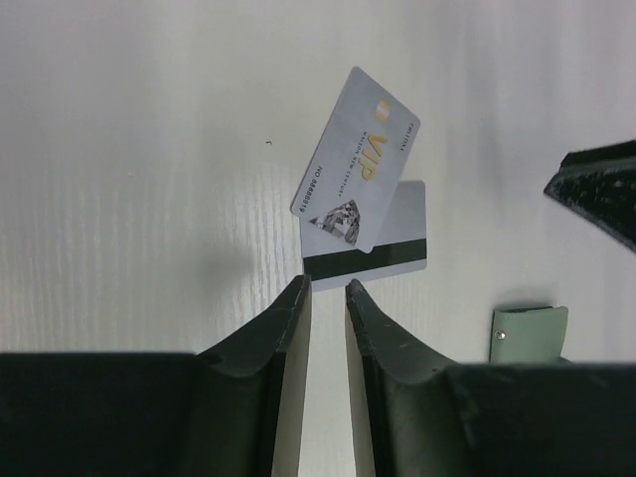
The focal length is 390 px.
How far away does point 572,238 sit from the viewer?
0.33 m

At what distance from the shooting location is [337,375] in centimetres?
21.1

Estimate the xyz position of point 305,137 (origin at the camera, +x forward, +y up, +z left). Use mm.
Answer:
(190, 50, 9)

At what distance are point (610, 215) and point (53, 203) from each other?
0.745 ft

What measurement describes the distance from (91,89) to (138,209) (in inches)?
1.84

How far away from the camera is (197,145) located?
0.16 metres

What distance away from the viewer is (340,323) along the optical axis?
209 millimetres

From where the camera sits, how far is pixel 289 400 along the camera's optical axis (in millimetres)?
77

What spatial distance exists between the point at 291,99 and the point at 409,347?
13.9 centimetres

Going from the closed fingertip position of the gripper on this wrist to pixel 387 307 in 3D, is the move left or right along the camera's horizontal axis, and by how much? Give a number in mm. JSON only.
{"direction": "right", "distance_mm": 36}

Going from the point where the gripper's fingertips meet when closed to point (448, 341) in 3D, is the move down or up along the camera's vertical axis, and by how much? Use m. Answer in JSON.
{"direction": "down", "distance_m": 0.048}

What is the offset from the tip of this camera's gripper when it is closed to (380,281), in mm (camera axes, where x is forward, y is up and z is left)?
(72, -5, -31)

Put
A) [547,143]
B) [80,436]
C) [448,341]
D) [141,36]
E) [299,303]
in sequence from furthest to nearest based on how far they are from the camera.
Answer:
[547,143]
[448,341]
[141,36]
[299,303]
[80,436]

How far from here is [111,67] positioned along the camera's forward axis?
14.5 cm

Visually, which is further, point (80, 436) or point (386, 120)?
point (386, 120)

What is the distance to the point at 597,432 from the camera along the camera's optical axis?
0.03m

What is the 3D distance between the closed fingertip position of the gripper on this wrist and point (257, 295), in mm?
47

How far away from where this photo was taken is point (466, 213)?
0.835 feet

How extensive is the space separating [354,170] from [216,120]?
0.07m

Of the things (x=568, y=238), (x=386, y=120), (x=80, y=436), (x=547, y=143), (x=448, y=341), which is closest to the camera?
(x=80, y=436)

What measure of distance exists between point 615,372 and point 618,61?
1.402ft

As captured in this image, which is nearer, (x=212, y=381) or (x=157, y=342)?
(x=212, y=381)

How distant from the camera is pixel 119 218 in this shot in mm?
151

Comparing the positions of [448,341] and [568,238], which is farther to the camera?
[568,238]

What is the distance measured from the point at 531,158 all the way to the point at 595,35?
0.446ft

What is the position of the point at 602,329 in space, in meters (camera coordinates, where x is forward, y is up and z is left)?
(0.369, -0.087, -0.269)

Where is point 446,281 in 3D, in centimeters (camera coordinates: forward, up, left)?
(25.0, -2.7, -8.0)
